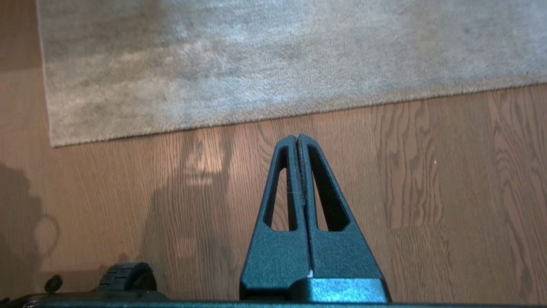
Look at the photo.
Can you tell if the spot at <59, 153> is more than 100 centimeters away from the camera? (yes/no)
no
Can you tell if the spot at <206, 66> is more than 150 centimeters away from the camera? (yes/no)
no
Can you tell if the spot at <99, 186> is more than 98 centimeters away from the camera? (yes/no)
no
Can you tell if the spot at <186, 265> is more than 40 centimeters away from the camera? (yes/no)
yes
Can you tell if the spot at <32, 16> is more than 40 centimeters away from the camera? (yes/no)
yes
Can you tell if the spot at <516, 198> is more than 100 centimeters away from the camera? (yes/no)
no
